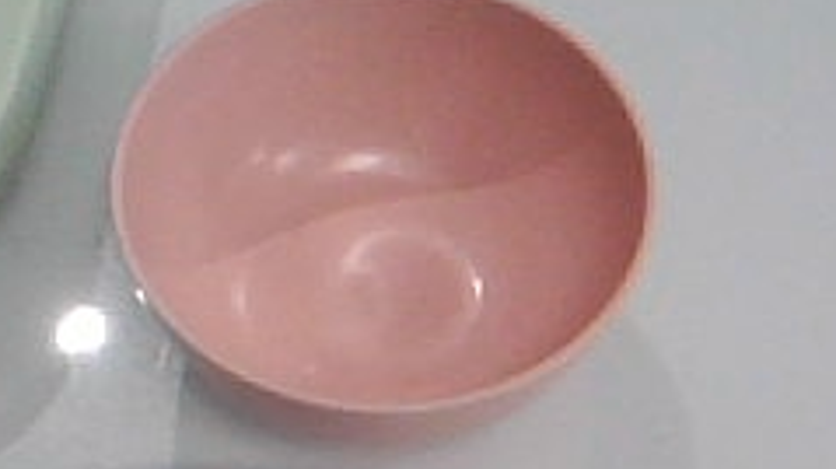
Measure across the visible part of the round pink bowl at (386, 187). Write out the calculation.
Actual size: about 13.2 cm
Opposite edges: (113, 199), (648, 199)
Size in the image = 648 - 113 = 535 px
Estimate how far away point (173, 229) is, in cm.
45.8
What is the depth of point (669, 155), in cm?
50.0
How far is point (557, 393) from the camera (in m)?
0.46
